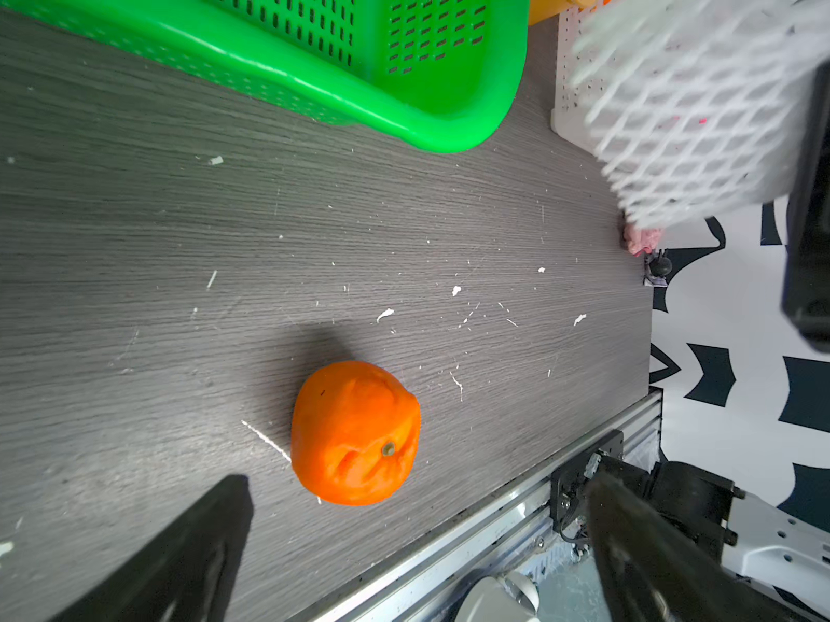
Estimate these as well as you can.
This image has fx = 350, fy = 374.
The span of the orange at [356, 413] from edge to edge is 67 mm.
Measured from the camera, the orange at [356, 413] is 174 mm away.
